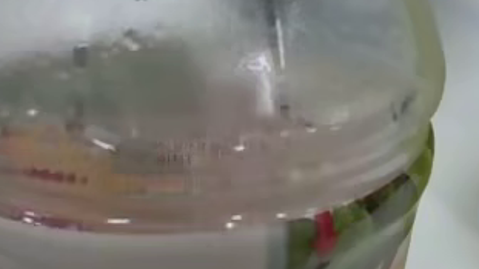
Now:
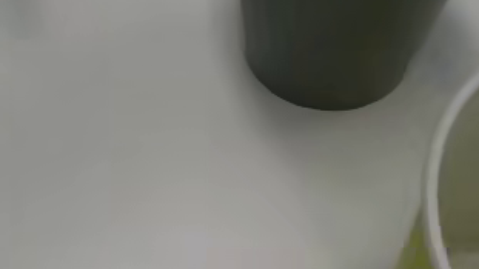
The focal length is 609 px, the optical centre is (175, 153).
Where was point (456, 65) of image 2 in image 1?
[463, 2]
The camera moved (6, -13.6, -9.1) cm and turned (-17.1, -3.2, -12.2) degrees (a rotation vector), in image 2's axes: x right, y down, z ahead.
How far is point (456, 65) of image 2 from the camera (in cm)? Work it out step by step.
Same point in image 1: (463, 2)
Lens distortion: small
Without the rotation = (463, 2) rotated by (17.1, 3.2, 12.2) degrees = (593, -138)
Shift in y = -138 - 65 = -203 px
Pixels from centre = -138 - 153 = -291 px
Depth = (focal length * move down - pixels from centre * move ahead) / shift = (609 * (-13.6) - (-291) * (-9.1)) / (-203) = (-8282.4 - 2648.1) / (-203) = -10930.5 / (-203) = 53.8 cm
